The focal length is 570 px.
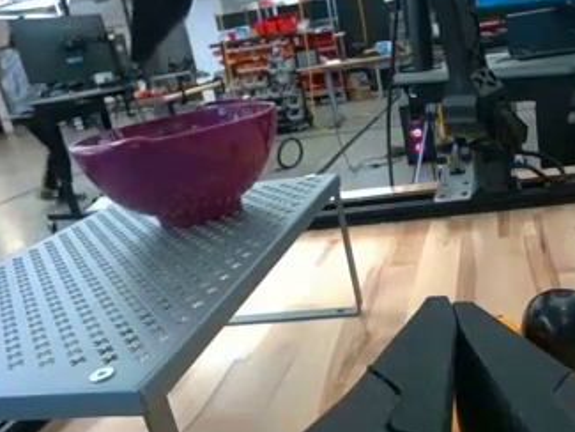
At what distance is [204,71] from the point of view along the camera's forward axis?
14.875 feet

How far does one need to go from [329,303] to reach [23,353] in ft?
1.076

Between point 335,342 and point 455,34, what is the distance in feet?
1.292

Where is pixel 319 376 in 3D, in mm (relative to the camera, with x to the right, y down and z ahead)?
(27, 130, 468)

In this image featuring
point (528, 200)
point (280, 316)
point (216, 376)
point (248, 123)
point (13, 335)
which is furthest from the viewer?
point (528, 200)

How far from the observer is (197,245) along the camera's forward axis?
1.320 ft

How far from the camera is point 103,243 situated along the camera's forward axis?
0.449 m

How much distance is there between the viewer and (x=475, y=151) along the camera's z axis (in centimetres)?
74.2

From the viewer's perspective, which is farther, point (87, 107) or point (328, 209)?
point (87, 107)

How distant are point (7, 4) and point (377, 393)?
213.95 inches

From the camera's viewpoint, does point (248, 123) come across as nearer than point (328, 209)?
Yes

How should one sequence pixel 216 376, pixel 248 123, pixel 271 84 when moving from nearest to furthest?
1. pixel 248 123
2. pixel 216 376
3. pixel 271 84

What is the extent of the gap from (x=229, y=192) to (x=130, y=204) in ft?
0.224

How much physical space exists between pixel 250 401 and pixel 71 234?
0.191m

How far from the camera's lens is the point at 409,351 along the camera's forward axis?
0.080 meters

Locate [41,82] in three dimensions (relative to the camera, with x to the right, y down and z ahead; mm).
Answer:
(-1433, -797, 3760)

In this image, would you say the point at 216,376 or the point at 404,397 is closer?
the point at 404,397

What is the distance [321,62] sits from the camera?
4.433 meters

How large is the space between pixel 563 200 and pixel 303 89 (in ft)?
12.911

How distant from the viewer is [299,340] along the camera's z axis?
52.8cm

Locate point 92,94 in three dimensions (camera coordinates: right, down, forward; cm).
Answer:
(-111.0, -70.9, 363.7)

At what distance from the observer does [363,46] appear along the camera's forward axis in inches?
175.61

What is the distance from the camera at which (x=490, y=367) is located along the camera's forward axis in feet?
0.248
